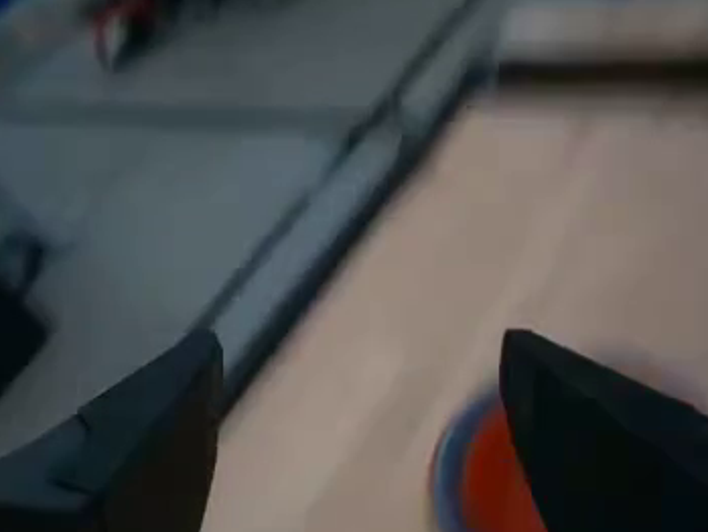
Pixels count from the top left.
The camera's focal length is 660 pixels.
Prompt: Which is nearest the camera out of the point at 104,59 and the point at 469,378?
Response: the point at 469,378

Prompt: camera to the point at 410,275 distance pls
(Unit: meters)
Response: Around 0.63 m.

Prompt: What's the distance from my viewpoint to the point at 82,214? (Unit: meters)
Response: I'd say 2.54 m.

